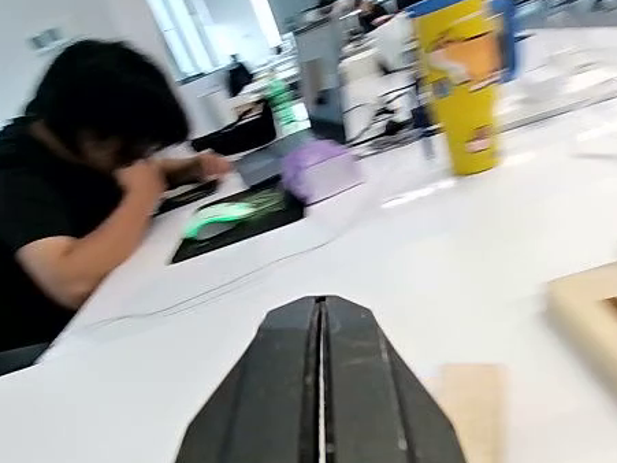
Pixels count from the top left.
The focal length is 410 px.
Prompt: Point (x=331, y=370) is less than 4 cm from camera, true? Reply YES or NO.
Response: NO

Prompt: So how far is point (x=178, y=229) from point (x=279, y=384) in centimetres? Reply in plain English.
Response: Roughly 80.3 cm in a straight line.

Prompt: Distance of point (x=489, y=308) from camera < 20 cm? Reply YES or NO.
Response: NO

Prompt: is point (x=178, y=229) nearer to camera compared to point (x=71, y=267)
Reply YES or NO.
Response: NO

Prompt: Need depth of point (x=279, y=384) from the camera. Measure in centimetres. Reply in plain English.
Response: 6.4 cm, roughly.

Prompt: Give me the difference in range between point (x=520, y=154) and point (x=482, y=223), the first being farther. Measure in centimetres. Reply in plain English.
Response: Roughly 12.7 cm.

